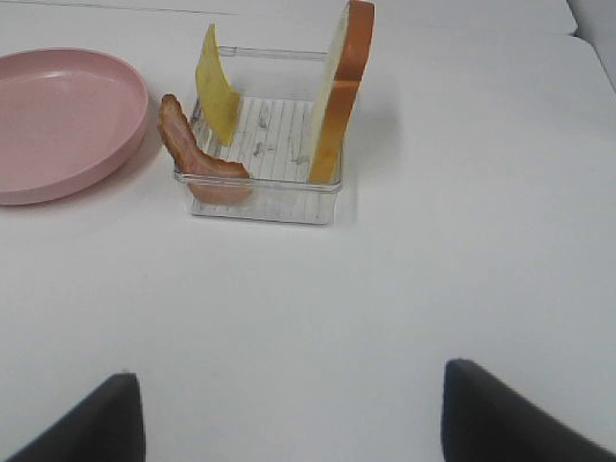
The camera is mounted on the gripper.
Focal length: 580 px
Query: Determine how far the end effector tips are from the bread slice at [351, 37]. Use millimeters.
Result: roughly 349 millimeters
